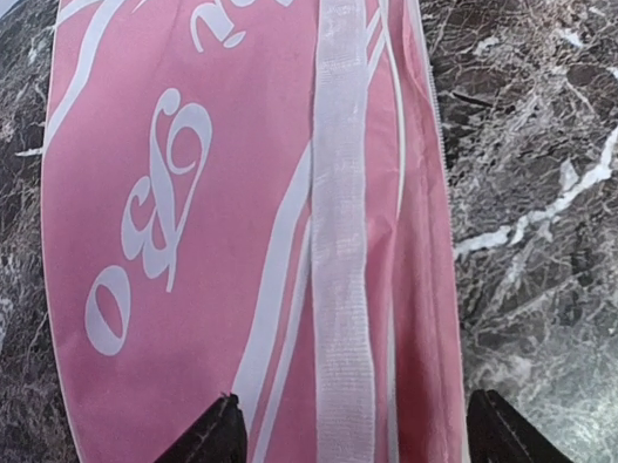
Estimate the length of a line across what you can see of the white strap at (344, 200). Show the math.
Actual size ≈ 1.8 cm
Edges: (312, 201), (364, 200)
Apparent size = √((364 - 312)² + (201 - 200)²) = 52 px
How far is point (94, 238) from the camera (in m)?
0.151
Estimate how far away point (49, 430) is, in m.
0.125
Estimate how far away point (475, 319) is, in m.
0.130
